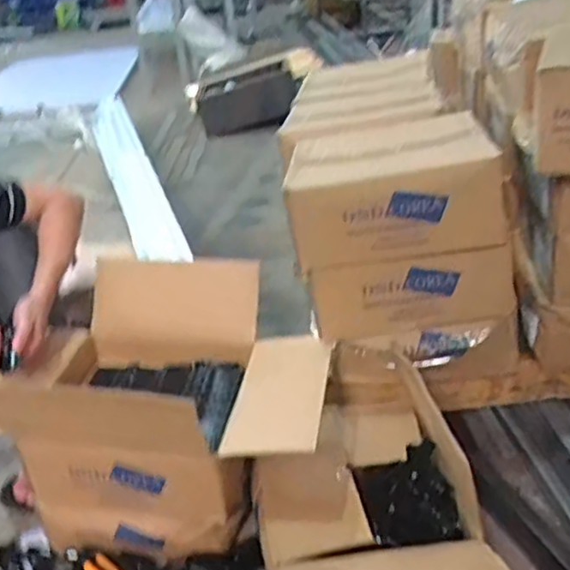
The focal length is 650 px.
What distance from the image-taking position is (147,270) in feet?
3.787

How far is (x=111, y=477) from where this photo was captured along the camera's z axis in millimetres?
938

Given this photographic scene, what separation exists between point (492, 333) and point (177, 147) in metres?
1.877

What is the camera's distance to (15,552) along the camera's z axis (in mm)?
1074

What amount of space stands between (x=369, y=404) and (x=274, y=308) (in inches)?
26.09

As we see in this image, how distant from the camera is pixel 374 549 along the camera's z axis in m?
0.878

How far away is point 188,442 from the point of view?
878 millimetres

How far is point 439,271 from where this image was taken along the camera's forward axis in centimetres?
99.8

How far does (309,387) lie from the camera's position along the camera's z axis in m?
1.016

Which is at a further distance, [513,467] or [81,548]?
[513,467]

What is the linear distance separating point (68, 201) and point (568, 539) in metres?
0.998

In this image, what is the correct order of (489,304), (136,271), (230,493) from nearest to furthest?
(230,493), (489,304), (136,271)

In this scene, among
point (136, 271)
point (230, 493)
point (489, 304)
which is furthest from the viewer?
point (136, 271)

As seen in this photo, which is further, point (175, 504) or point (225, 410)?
point (225, 410)

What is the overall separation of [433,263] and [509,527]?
0.415 m

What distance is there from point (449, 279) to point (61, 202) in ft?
2.275

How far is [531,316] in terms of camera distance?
1.112m

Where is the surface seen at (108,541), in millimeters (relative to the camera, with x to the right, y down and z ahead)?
(-272, 394, 1006)

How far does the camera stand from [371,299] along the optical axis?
103.0 centimetres

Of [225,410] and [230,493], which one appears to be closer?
[230,493]

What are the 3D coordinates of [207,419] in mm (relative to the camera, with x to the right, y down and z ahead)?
(-124, 217, 1055)

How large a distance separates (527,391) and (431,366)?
0.238 meters

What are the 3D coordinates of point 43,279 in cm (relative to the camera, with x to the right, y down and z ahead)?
(-40.2, -1.0, 108.0)
